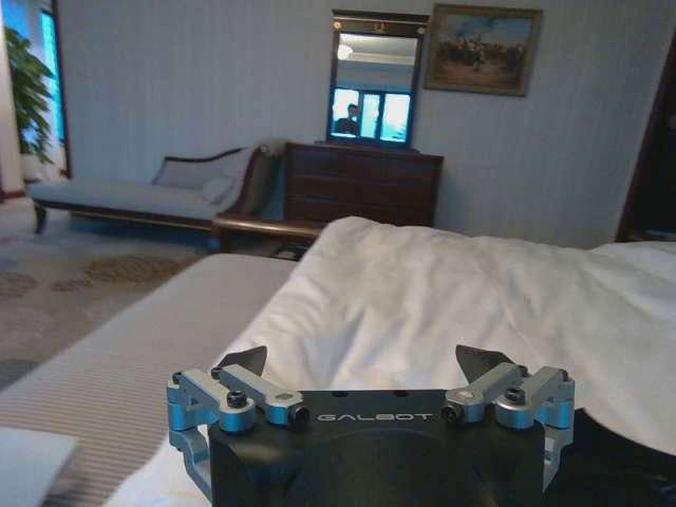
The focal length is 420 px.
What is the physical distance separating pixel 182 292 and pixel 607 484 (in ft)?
3.707

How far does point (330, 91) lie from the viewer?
10.945 ft

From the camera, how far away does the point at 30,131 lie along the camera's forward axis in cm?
449.5

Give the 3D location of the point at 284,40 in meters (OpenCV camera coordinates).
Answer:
(-0.427, -1.730, 3.304)

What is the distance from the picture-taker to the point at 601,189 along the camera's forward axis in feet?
10.968

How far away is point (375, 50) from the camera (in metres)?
3.225

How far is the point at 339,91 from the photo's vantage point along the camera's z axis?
3335 millimetres

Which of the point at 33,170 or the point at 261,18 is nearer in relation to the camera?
the point at 261,18

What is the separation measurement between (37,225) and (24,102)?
197.5 centimetres

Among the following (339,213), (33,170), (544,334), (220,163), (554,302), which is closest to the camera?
(544,334)

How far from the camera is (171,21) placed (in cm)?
336.0

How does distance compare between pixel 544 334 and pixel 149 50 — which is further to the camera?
pixel 149 50

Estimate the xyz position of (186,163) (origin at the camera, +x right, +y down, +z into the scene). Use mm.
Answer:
(-1294, -809, 3548)

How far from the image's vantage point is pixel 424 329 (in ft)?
2.448

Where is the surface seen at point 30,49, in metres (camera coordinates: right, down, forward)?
(-2.958, -2.006, 3.989)

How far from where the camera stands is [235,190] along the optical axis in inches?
116.97

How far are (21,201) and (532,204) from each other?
191.84 inches

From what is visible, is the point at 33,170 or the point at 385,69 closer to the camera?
the point at 385,69

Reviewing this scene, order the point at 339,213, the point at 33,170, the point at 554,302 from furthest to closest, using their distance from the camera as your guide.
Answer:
the point at 33,170 → the point at 339,213 → the point at 554,302

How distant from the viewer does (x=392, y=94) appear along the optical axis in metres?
3.305

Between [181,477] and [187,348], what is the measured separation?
25.28 inches

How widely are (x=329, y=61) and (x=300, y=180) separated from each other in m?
1.024

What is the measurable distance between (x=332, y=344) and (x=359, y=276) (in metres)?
0.363
